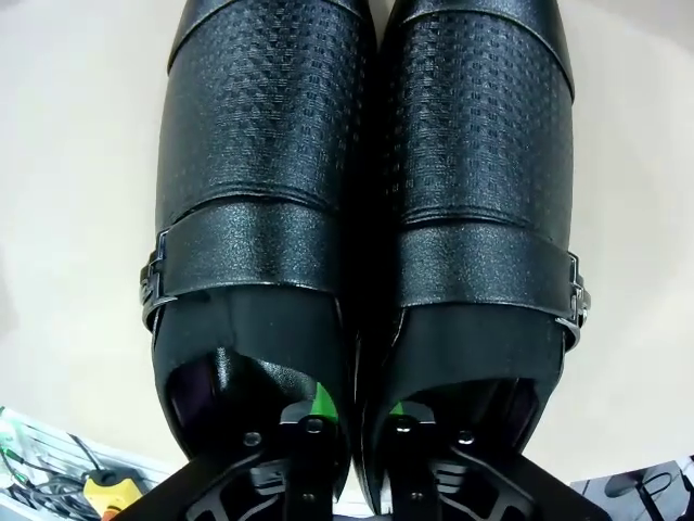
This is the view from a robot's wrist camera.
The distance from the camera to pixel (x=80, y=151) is 16.5 cm.
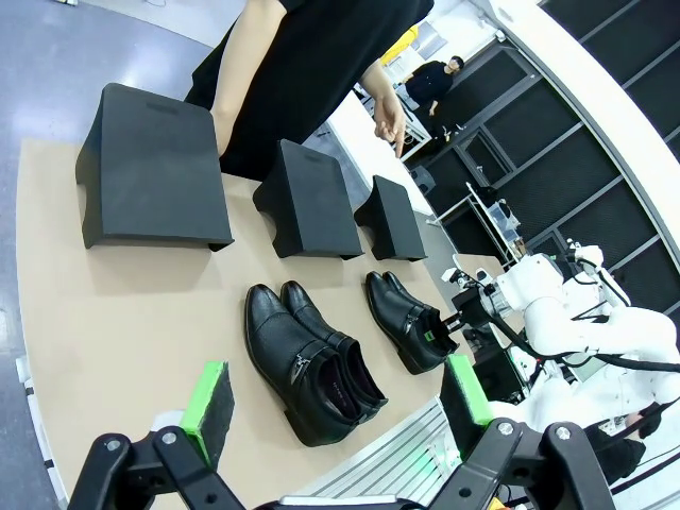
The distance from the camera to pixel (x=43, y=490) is 74.4 cm.
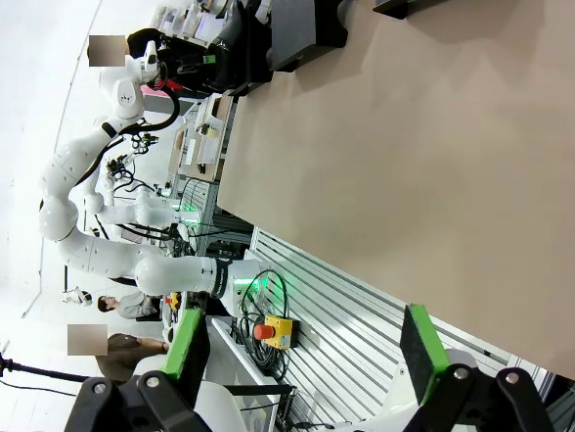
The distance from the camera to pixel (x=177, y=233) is 227.5 cm.
